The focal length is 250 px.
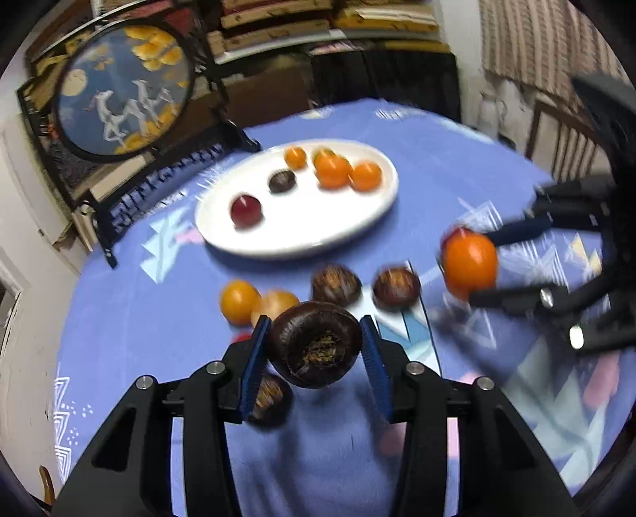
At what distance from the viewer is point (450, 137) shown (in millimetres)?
376

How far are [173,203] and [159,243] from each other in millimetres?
128

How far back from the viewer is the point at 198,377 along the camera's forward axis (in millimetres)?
70

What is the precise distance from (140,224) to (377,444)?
19.58 inches

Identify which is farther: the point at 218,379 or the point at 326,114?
the point at 326,114

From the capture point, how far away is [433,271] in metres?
0.21

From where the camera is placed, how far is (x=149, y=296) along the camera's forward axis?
25.2 centimetres

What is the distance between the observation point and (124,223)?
0.37m

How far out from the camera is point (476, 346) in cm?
15.0

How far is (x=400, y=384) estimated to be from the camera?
7.2 cm

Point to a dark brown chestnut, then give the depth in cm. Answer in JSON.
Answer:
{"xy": [314, 350], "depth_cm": 10.3}

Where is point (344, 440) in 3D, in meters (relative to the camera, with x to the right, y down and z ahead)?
(0.020, 0.117, 0.128)

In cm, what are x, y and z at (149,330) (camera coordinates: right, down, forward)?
(-18.2, 7.6, 21.7)

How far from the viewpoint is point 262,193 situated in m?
0.34

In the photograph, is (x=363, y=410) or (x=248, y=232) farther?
(x=248, y=232)

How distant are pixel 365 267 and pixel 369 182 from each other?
0.363ft

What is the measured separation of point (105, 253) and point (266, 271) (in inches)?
12.84

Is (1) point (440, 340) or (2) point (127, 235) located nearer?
(1) point (440, 340)
